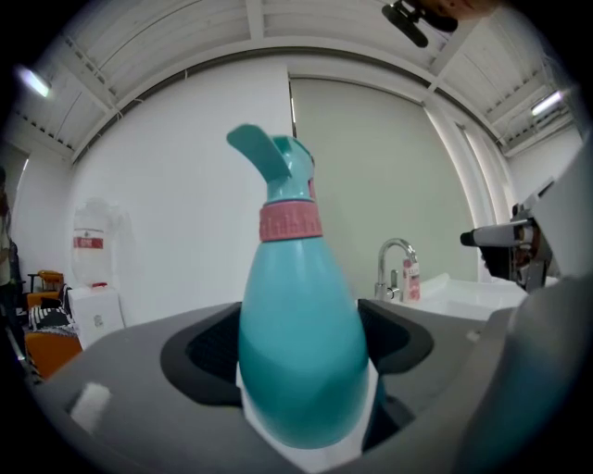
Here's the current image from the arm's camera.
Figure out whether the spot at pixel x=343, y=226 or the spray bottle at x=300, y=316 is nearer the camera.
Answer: the spray bottle at x=300, y=316
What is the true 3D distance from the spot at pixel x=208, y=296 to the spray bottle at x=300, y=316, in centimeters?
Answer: 55.8 centimeters
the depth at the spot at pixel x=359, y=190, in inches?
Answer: 28.0 inches
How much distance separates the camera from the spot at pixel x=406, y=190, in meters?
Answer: 0.723 meters
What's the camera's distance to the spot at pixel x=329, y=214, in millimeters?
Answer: 683 millimeters
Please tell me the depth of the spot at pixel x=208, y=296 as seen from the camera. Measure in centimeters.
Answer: 45.1 centimeters
